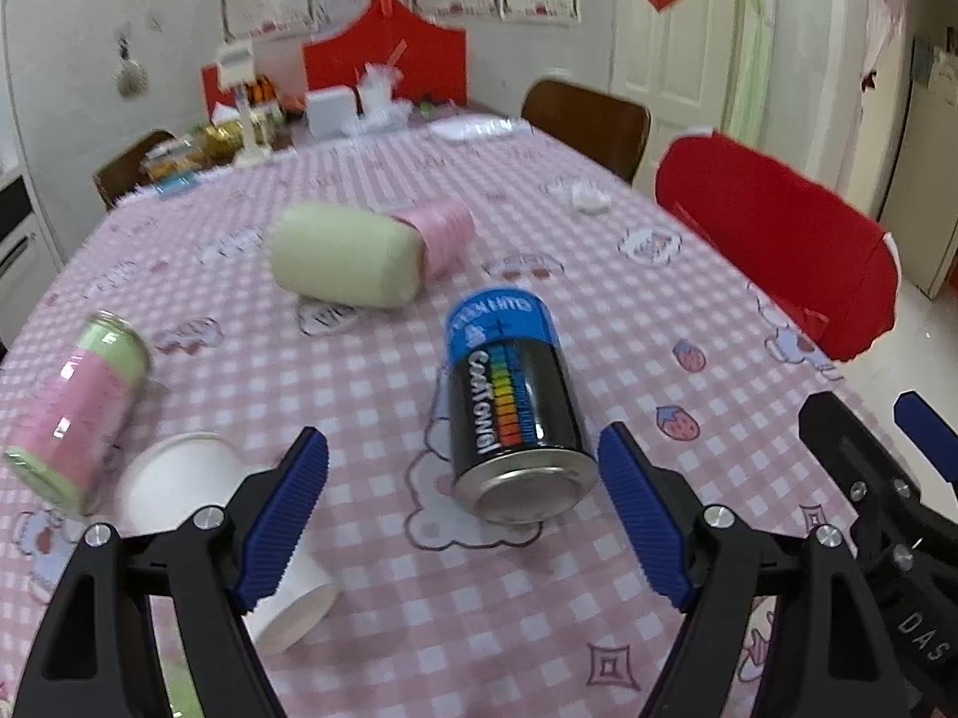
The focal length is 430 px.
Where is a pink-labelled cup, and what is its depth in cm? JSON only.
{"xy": [443, 224], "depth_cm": 32.7}
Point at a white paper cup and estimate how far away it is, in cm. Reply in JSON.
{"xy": [187, 472], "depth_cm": 13.8}
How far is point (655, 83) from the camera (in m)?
1.805
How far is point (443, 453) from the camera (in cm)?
22.4
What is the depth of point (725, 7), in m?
1.295
